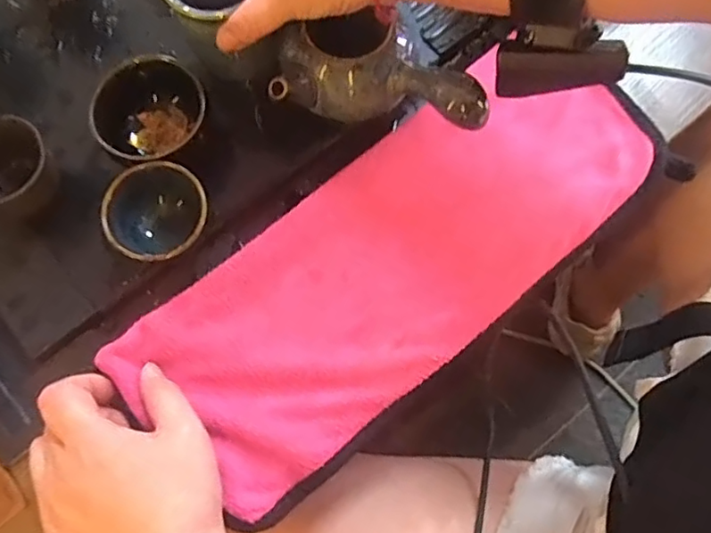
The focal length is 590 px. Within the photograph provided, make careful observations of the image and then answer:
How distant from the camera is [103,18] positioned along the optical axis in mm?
451

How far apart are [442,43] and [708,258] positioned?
0.29 meters

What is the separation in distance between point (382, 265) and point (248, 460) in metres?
0.14

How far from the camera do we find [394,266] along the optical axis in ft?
1.22

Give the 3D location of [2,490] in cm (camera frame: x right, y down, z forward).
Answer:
(-20.8, 13.2, 35.0)

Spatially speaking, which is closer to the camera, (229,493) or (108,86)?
(229,493)

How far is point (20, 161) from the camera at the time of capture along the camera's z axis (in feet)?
1.33

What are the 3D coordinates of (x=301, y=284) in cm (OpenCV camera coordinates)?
(-3.4, 1.2, 37.5)

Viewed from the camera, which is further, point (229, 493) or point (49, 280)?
point (49, 280)

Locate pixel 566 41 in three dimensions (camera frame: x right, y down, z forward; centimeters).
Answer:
(11.2, -12.0, 31.5)

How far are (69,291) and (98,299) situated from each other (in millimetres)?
20

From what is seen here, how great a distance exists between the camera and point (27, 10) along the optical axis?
45.3 centimetres

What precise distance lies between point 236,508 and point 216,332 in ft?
0.34

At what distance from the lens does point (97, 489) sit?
0.30 meters

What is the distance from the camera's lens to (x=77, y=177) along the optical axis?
0.43 metres

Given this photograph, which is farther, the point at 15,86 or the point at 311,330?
the point at 15,86

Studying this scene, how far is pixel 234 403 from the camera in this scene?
35.3 cm

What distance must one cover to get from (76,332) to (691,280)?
1.614ft

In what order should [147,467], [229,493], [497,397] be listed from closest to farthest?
[147,467] < [229,493] < [497,397]

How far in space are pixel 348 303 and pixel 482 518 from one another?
182 millimetres

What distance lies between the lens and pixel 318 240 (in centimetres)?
37.9

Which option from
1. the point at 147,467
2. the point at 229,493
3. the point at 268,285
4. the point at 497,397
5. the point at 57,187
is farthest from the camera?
the point at 497,397

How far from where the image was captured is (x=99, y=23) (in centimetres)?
45.2
